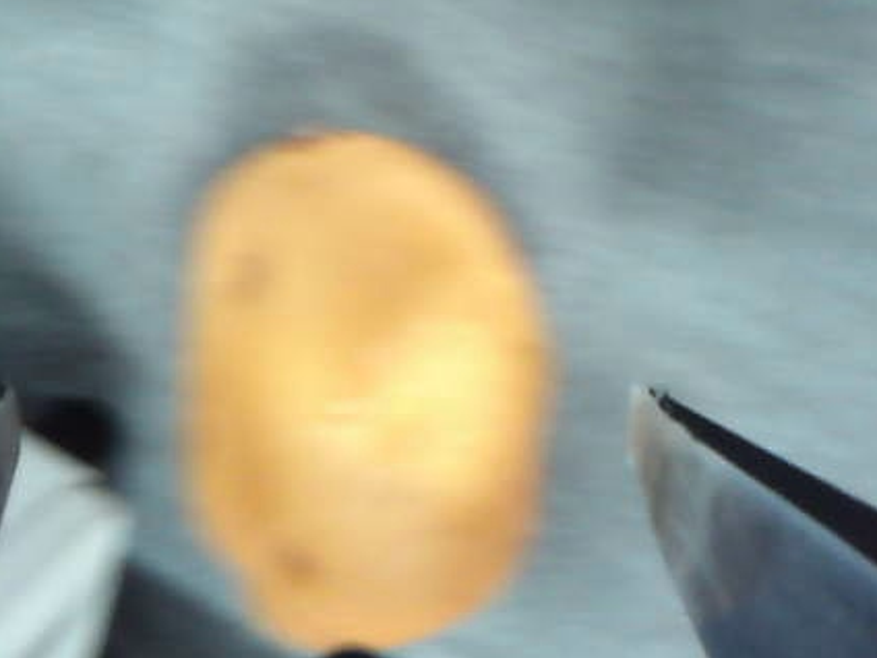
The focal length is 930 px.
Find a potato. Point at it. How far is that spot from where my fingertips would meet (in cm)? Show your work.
Where the fingertips would meet: pixel (340, 408), depth ≈ 13.4 cm
Potato: pixel (369, 361), depth ≈ 14.3 cm
Ahead = object depth - fingertip depth = 14.3 - 13.4 = 0.9 cm
Right of the fingertips ≈ 0.4 cm
Down from the fingertips ≈ -0.6 cm
Straight-line distance = √(ahead² + right² + down²) = √(0.9² + 0.4² + (-0.6)²) = 1.2 cm
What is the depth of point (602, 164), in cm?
16.6
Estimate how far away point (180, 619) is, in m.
0.25
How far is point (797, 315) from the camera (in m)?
0.16
